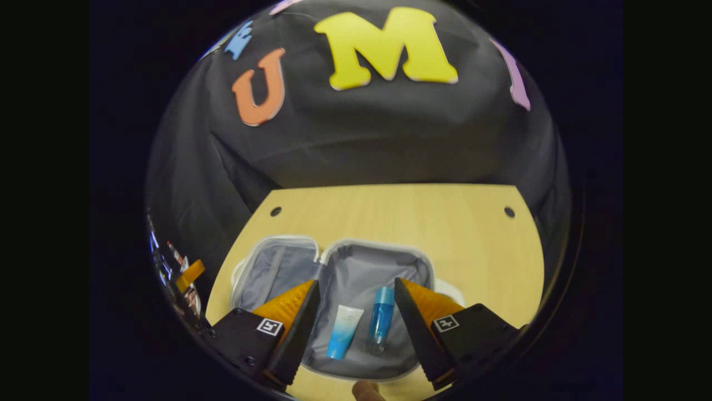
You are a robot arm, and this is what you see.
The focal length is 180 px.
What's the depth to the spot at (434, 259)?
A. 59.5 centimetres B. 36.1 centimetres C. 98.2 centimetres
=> B
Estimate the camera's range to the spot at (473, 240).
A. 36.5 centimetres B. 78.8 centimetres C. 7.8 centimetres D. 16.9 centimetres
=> A
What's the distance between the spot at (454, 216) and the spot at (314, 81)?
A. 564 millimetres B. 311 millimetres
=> A
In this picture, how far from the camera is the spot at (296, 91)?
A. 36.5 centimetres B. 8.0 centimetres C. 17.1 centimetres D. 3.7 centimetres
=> A
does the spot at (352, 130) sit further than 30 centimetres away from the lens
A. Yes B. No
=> A
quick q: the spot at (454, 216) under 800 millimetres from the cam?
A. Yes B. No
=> A
